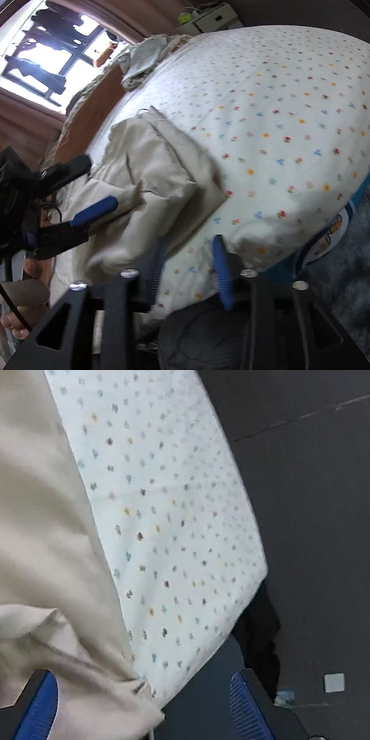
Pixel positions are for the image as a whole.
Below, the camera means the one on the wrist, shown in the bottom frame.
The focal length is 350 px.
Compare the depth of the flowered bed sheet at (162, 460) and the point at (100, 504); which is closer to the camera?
point at (100, 504)

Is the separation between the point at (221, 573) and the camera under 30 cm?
no

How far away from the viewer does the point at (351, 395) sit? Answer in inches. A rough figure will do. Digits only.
43

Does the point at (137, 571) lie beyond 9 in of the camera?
yes

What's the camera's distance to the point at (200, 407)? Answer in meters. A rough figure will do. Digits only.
0.49

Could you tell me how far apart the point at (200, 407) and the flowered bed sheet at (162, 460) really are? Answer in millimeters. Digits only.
191

